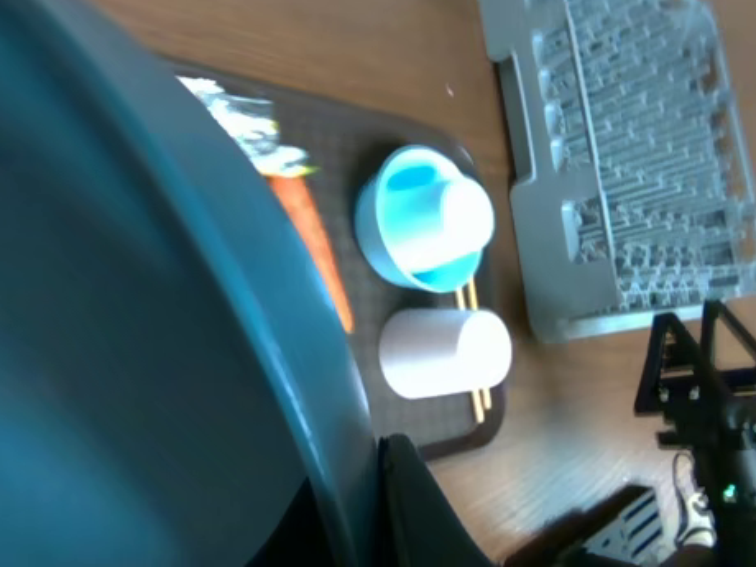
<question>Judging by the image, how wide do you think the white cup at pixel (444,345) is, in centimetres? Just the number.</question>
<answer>6.5</answer>
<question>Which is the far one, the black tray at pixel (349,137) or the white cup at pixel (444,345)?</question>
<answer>black tray</answer>
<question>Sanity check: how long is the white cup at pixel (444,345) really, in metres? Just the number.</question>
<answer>0.104</answer>
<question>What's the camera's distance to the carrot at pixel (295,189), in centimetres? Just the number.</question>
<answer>38.5</answer>
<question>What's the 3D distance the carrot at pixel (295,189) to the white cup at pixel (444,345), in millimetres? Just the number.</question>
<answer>159</answer>
